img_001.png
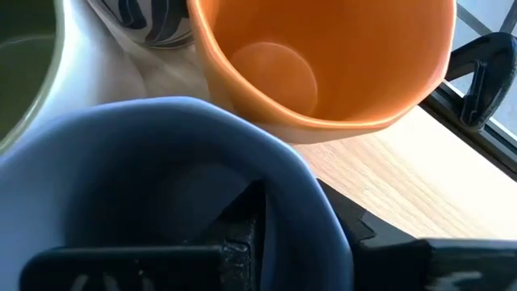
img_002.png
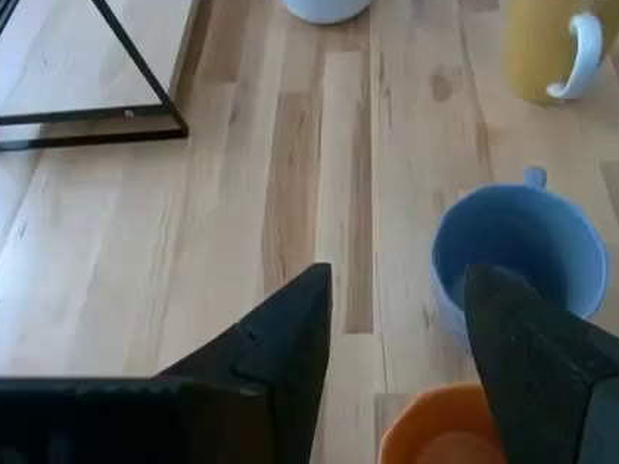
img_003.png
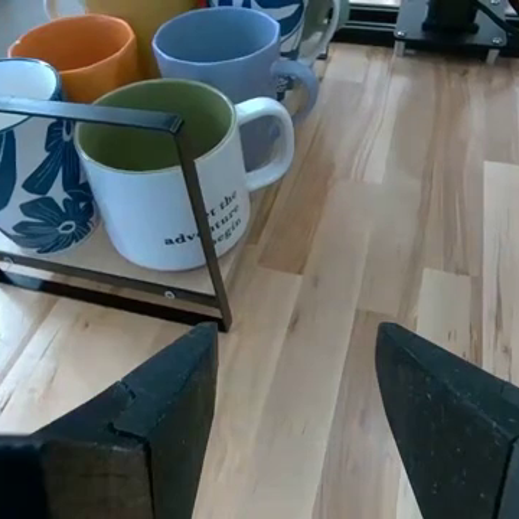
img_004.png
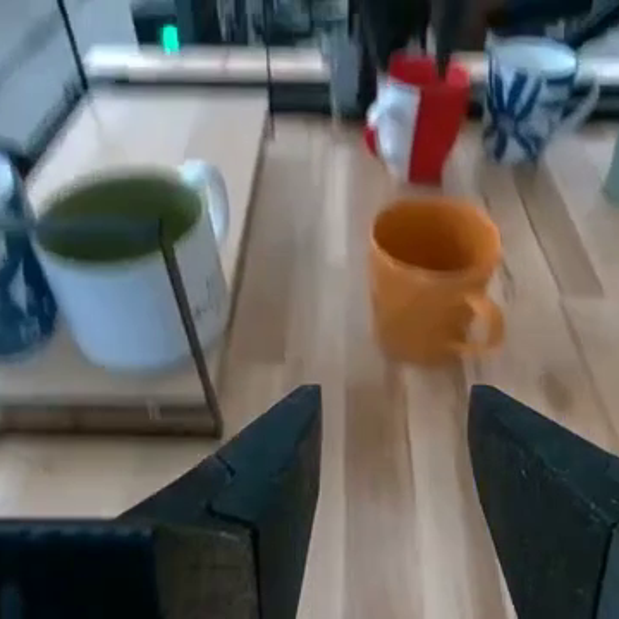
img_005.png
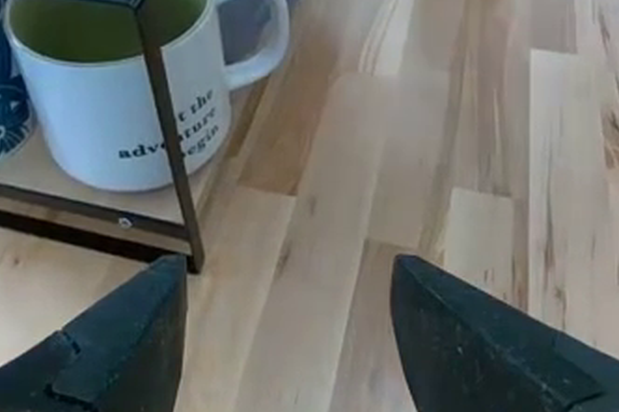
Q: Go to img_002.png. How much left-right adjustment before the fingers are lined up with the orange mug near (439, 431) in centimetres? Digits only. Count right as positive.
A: 3.6
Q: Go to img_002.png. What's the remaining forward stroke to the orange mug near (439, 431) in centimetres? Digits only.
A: 12.3
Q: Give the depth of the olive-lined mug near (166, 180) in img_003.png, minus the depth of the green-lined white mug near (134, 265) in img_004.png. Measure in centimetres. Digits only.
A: -3.7
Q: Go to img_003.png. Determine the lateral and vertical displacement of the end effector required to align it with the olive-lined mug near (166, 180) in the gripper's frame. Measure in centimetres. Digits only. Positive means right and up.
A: -6.0, 1.3
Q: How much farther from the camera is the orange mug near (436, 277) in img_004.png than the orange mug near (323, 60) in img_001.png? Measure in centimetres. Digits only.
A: 18.2
